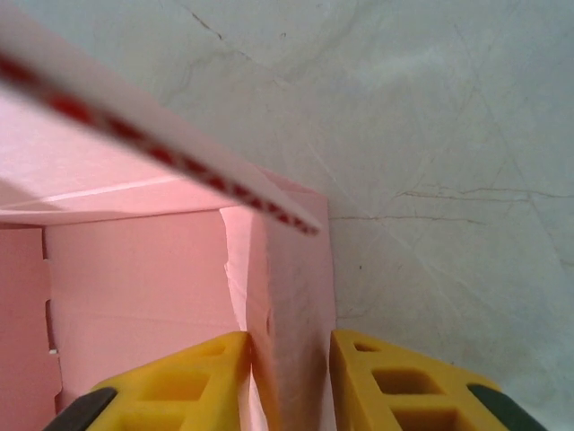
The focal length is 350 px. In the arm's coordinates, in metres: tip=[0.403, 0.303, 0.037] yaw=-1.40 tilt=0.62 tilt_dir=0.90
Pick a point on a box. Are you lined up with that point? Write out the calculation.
Box: at (150, 244)
Going straight down, the gripper lands at: (288, 349)
Gap right in the picture: about -0.069 m
Gap up in the picture: about 0.023 m
Picture right, in the arm's axes = (cos(yaw), sin(yaw)) = (cos(-1.40), sin(-1.40)) = (0.170, -0.985)
Picture up, in the arm's axes = (-sin(yaw), cos(yaw)) = (0.985, 0.170)
Move = gap right * picture right + gap up * picture up = -0.069 * (0.170, -0.985) + 0.023 * (0.985, 0.170) = (0.011, 0.072) m
Target = tip + move = (0.403, 0.303) + (0.011, 0.072) = (0.414, 0.375) m
Distance to move = sqrt(0.011^2 + 0.072^2) = 0.073 m
Lined up (within 0.02 m)? 0.073 >= 0.02, so no
